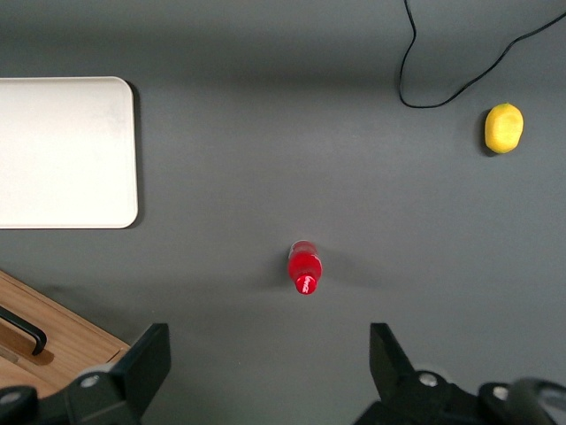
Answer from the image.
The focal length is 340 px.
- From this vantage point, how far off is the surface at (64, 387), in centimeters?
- 49.1 centimeters
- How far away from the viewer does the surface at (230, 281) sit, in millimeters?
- 636 millimeters
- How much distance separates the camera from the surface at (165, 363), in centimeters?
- 14.2 centimeters
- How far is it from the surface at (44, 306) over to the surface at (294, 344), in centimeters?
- 46.1 centimeters
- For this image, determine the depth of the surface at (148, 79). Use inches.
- 23.6 inches
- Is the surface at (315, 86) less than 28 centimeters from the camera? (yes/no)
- no
